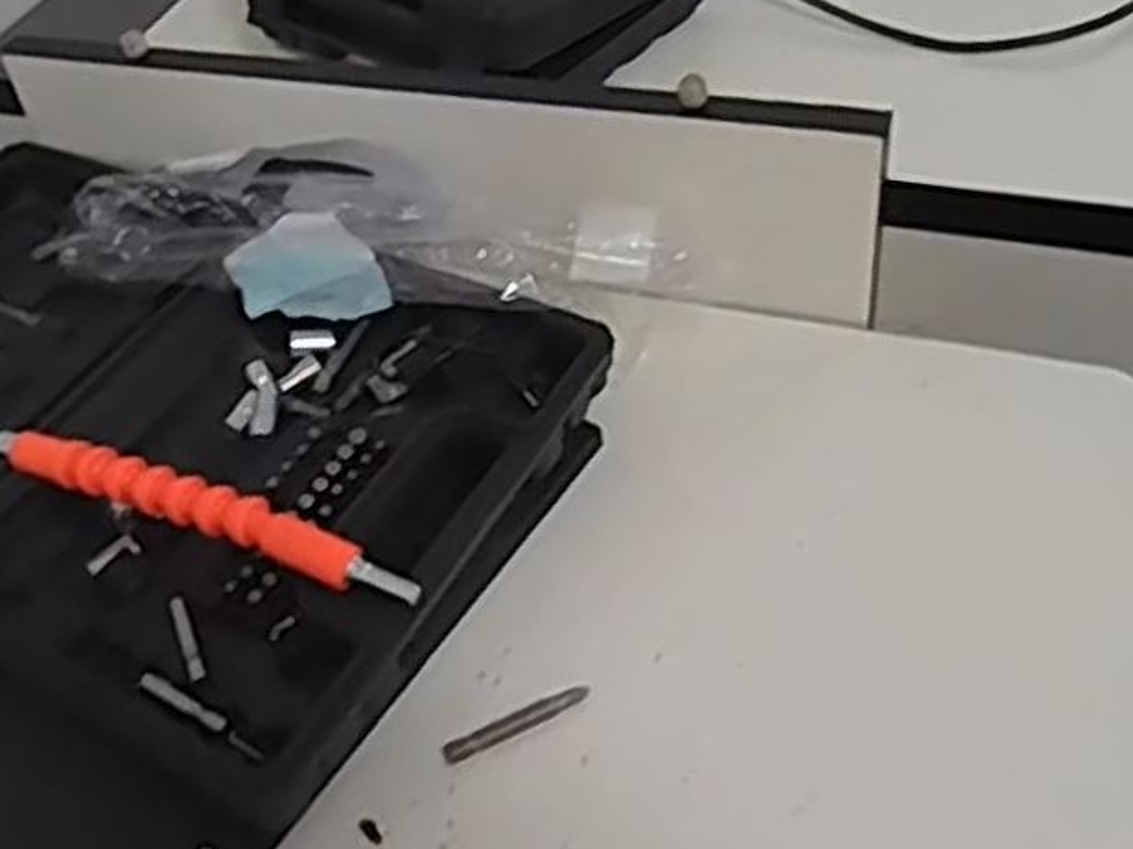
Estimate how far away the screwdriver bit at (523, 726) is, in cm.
38.9
